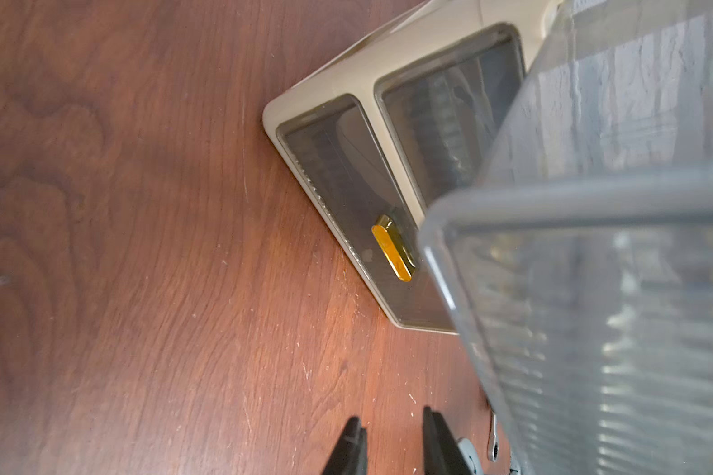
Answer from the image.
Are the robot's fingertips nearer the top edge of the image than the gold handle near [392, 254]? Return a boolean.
False
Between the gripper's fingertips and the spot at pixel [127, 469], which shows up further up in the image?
The gripper's fingertips
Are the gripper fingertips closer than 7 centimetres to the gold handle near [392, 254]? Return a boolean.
False
